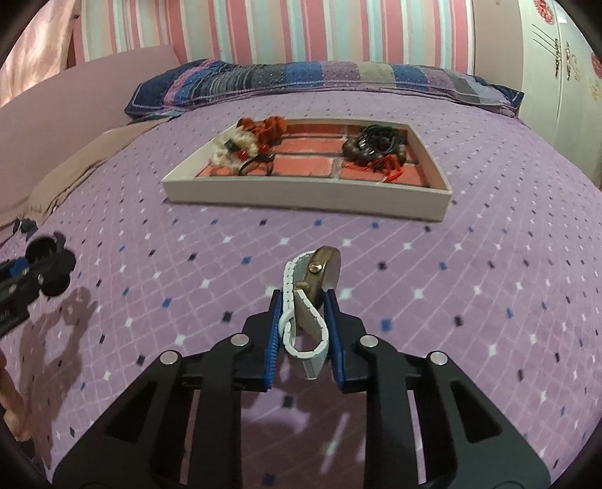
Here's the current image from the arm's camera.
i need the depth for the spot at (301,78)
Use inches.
Approx. 32.8 inches
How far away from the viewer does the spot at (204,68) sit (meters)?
Approx. 1.094 meters
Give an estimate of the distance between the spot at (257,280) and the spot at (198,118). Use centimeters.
Approx. 74.8 centimeters
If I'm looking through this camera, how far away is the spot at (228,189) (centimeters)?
Approx. 23.4 centimeters
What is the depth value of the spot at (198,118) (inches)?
Approx. 26.5 inches
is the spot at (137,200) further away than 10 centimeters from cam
Yes
